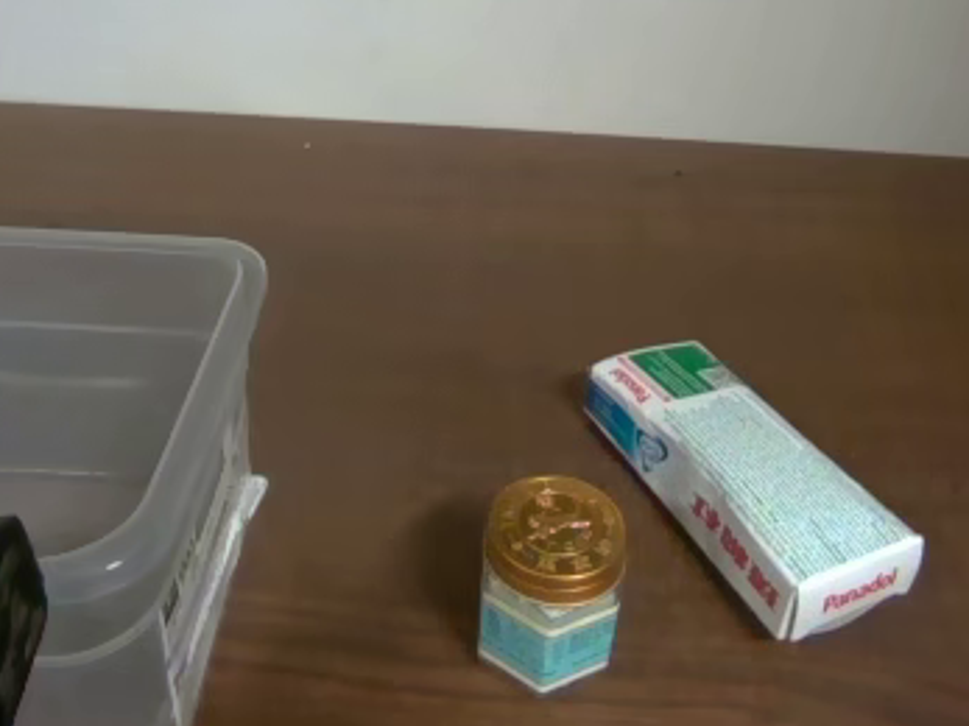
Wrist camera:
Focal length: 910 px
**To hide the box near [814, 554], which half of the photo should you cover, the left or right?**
right

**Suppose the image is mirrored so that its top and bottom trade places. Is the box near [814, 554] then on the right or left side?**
right

